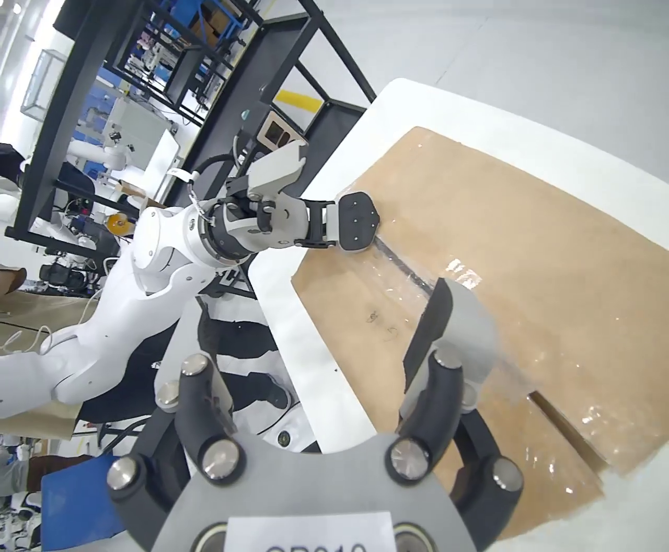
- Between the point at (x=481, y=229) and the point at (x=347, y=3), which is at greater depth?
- The point at (x=347, y=3).
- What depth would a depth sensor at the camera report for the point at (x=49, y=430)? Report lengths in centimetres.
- 53.6 centimetres.
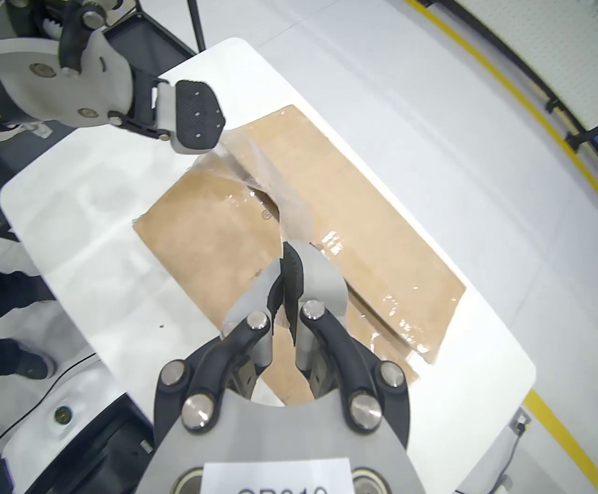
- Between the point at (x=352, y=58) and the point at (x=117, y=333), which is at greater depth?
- The point at (x=352, y=58).
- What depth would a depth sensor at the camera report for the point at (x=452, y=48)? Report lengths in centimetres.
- 143.8 centimetres.
